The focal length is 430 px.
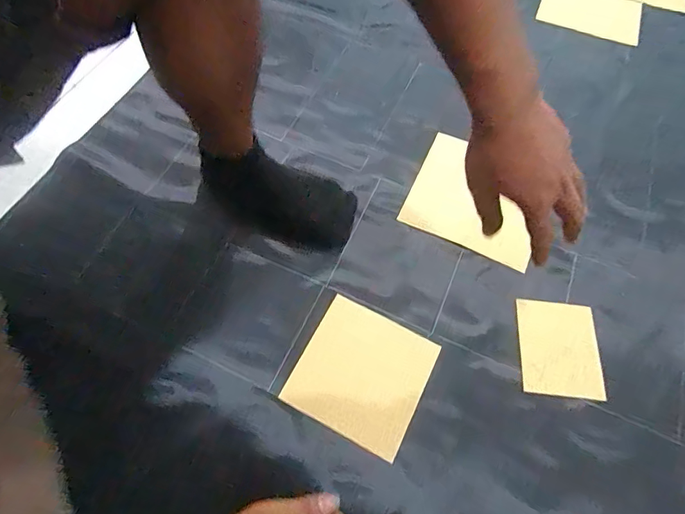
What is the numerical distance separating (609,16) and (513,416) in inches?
35.72

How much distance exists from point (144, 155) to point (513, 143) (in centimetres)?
55.5

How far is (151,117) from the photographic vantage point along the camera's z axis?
0.674 meters

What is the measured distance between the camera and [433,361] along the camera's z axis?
0.532 m

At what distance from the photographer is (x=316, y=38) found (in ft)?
2.847

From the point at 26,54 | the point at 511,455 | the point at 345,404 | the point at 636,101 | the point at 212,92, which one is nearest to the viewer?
the point at 26,54

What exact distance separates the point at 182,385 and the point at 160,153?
0.356 m

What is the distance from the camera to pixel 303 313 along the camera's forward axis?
570 mm

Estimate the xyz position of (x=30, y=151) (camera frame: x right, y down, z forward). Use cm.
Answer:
(-53.1, -18.0, 71.1)

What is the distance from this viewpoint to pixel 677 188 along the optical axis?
75.5cm

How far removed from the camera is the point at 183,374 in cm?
53.2

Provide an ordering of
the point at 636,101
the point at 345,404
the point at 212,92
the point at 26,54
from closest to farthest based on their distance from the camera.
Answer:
1. the point at 26,54
2. the point at 212,92
3. the point at 345,404
4. the point at 636,101

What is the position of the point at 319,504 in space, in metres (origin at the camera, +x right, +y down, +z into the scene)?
(-0.023, 0.241, 0.422)

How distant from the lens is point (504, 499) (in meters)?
0.557

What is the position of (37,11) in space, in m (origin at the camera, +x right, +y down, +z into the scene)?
(-0.206, -0.166, 0.279)

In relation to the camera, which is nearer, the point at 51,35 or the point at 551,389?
the point at 51,35

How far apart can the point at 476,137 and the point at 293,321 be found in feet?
1.102

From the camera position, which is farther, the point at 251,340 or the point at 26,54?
the point at 251,340

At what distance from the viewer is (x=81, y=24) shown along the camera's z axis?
11.98 inches

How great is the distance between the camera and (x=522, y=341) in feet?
1.832

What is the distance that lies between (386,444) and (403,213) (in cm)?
31.7

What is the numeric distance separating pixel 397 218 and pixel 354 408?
0.910 ft
